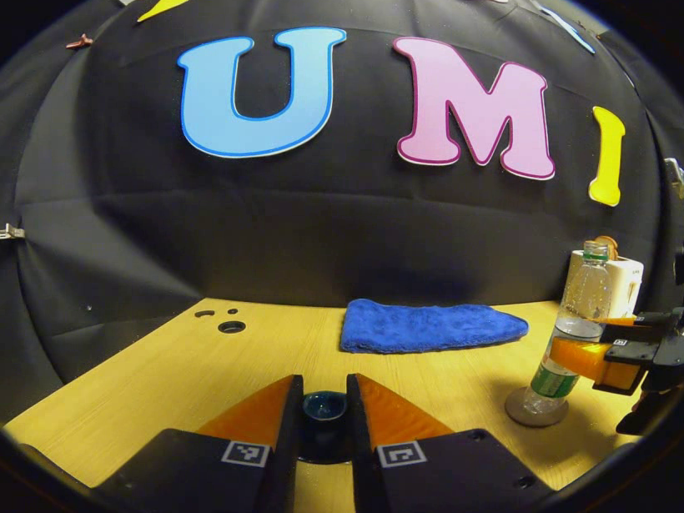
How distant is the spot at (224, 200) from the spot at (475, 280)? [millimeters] About 543 mm apart.
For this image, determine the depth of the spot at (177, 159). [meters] Close to 0.410 m.
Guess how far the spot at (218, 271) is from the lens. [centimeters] Roughly 54.9 cm.
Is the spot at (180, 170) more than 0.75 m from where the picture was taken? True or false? False.
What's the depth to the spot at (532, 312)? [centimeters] Depth: 50.2 cm.
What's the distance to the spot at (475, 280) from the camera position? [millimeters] I'd say 517 mm.
